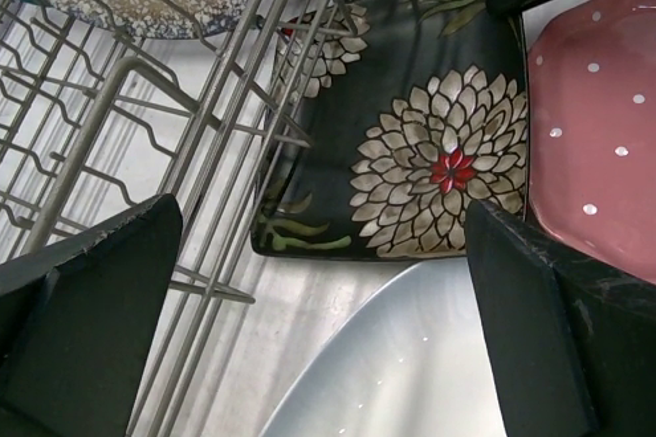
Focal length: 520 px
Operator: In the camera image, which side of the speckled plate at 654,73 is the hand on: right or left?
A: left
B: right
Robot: A
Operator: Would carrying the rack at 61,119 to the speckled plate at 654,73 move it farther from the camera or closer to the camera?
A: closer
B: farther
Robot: A
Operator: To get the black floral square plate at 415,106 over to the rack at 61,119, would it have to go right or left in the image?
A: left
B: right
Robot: A
